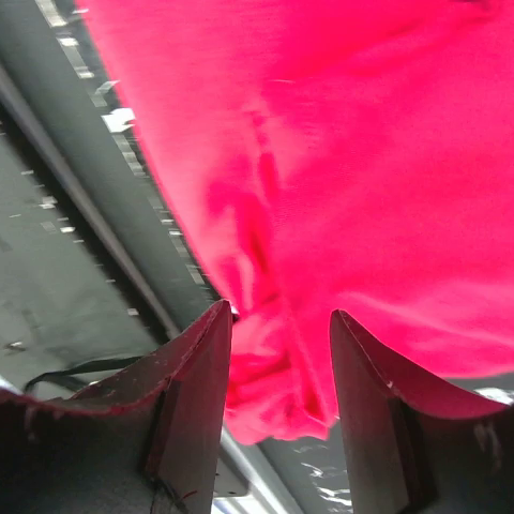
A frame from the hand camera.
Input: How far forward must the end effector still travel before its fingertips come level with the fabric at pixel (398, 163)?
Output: ~42 millimeters
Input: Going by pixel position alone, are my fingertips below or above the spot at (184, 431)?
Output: above
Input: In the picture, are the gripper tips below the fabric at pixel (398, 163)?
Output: yes
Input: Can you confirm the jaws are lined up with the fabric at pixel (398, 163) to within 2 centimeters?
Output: no
